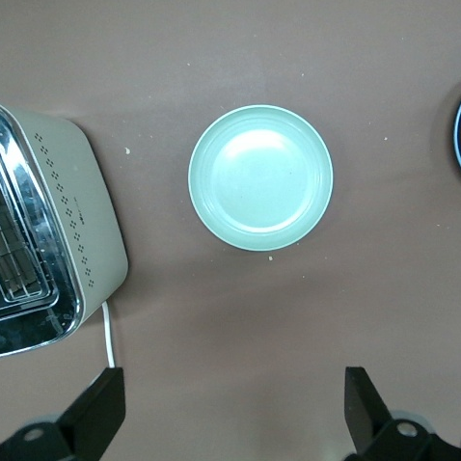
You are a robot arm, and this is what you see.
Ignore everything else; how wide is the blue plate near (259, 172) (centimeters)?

Something like 19.9 centimeters.

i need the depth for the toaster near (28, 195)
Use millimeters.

About 347 millimeters from the camera.

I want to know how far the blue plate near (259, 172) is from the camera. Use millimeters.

About 529 millimeters.

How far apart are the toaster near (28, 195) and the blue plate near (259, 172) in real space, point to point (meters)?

The distance is about 0.287 meters.

